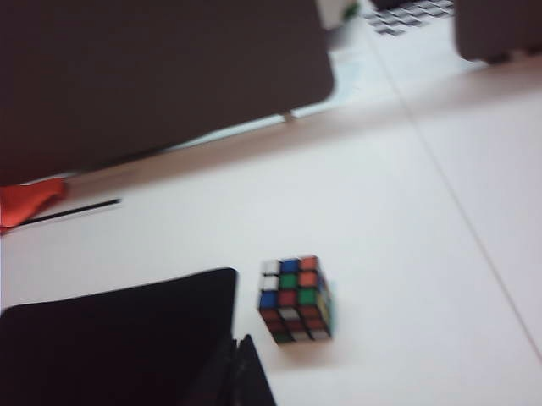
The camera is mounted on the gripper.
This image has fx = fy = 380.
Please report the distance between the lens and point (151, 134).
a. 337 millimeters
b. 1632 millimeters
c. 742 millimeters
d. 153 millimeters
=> c.
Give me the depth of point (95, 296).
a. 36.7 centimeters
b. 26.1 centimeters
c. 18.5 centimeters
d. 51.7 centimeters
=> d.
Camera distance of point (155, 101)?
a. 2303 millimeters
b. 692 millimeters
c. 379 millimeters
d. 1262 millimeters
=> b.
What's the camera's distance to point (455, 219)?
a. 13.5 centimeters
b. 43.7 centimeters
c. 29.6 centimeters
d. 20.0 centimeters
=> b.
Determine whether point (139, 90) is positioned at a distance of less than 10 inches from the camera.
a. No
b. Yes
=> a.
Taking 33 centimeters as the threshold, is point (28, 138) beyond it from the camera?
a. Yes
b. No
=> a.
